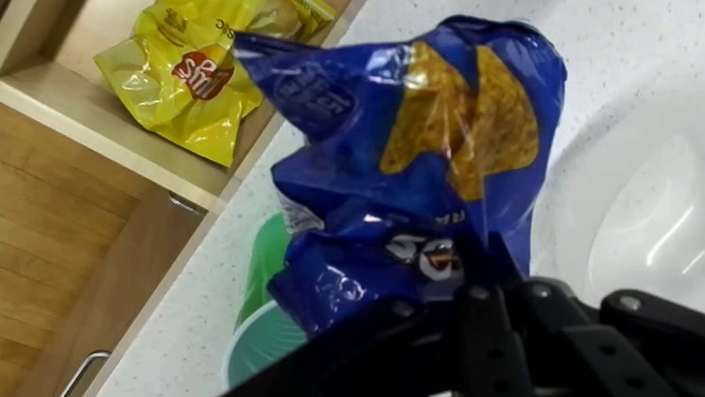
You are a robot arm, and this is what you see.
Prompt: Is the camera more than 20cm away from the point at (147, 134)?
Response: Yes.

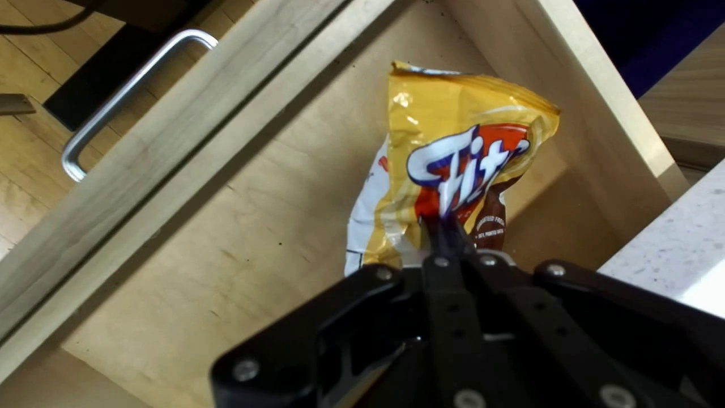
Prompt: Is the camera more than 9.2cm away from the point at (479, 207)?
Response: Yes.

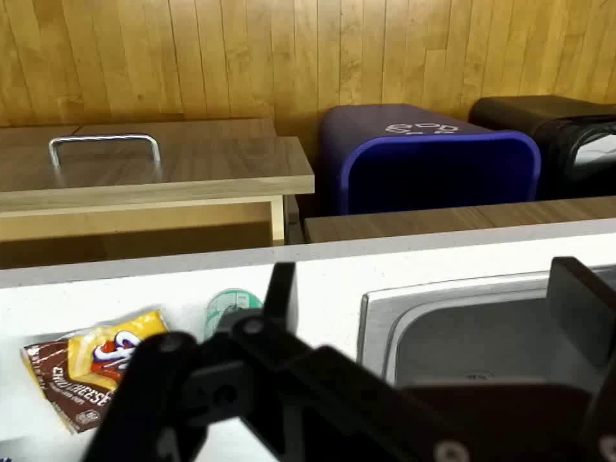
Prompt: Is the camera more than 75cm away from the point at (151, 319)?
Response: No.

